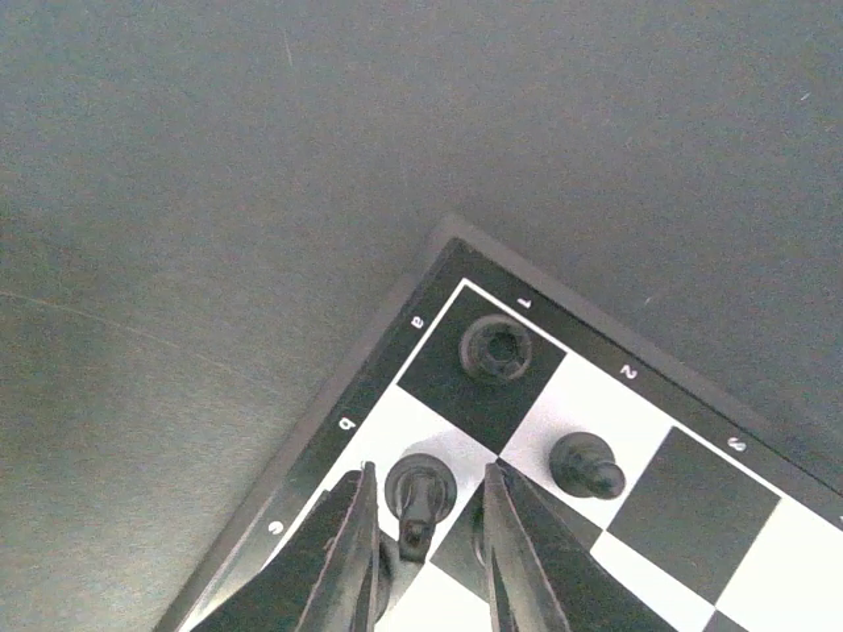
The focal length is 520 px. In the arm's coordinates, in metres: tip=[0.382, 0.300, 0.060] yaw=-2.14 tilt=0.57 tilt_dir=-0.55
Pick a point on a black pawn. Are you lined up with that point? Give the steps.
Black pawn: at (584, 468)
Going straight down, the gripper lands at: (431, 478)
Error right in the picture ≈ 0.034 m
Error up in the picture ≈ 0.002 m
Picture right, in the arm's axes = (cos(yaw), sin(yaw)) = (cos(-2.14), sin(-2.14)) = (-0.539, -0.842)
Picture up, in the arm's axes = (-sin(yaw), cos(yaw)) = (0.842, -0.539)
Move = error right × picture right + error up × picture up = 0.034 × (-0.539, -0.842) + 0.002 × (0.842, -0.539) = (-0.017, -0.030) m
Goal = tip + move = (0.382, 0.300) + (-0.017, -0.030) = (0.365, 0.270) m
Length of the move = √((-0.017)² + (-0.030)²) = 0.034 m
Lined up (within 0.02 m)? 0.034 ≥ 0.02, so no
